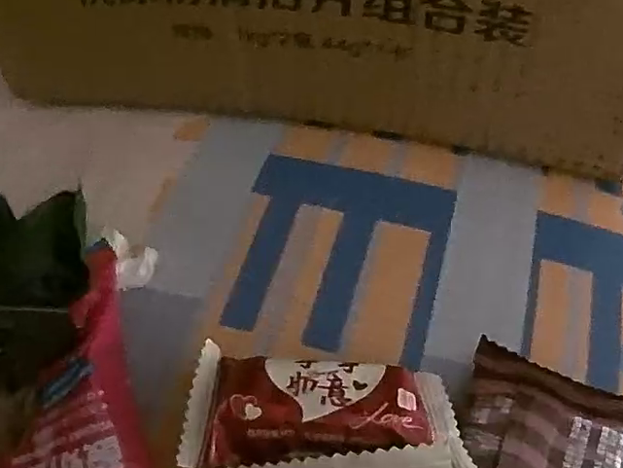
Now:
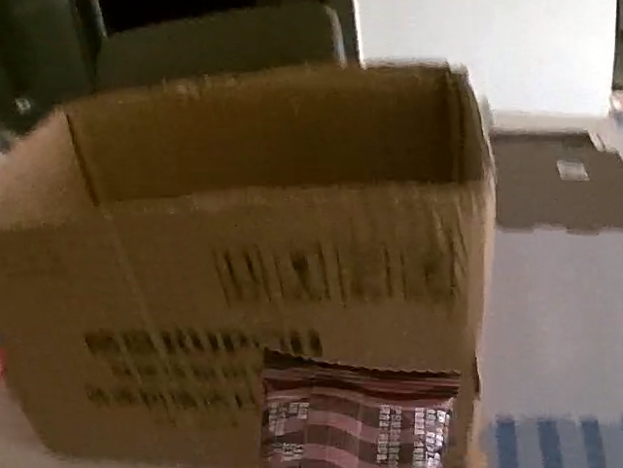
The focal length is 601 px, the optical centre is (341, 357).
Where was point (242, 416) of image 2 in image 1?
[318, 25]
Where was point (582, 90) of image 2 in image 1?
out of view
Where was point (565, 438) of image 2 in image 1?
out of view
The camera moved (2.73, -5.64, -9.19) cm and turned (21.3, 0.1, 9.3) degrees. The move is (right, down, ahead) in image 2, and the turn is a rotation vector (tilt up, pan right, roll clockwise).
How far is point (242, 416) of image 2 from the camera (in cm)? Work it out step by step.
In image 1: (318, 25)
Lens distortion: too large to triangulate
Depth ≈ 26.4 cm
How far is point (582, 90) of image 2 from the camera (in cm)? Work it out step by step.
In image 1: out of view, so can't triangulate
Depth ≈ 124.6 cm
